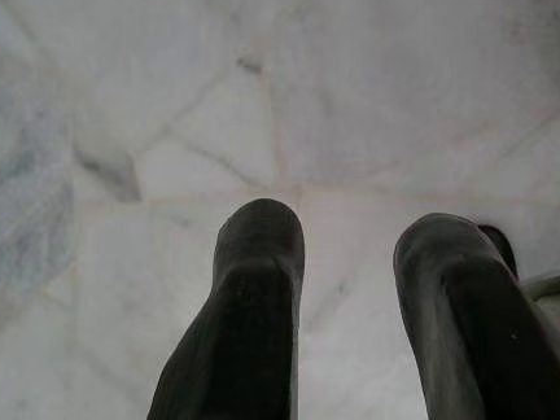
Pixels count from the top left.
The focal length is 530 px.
[request] How far away from the viewer does point 110,200 sit? Roughly is fine. Answer in a sentence.
[reply] Relative to the camera, point 110,200 sits at a depth of 71 centimeters.
[request] Which is the more distant of point 419,42 and point 33,307? Answer in a sentence.
[reply] Measured from the camera, the farther of point 419,42 and point 33,307 is point 33,307.
[request] Please report the distance between the lens and point 25,263. Roughly is fine. Answer in a sentence.
[reply] Measured from the camera, point 25,263 is 75 centimeters away.
[request] Estimate how far from the lens point 408,11 is. Roughly is fine. Answer in a sentence.
[reply] The camera depth at point 408,11 is 60 centimeters.
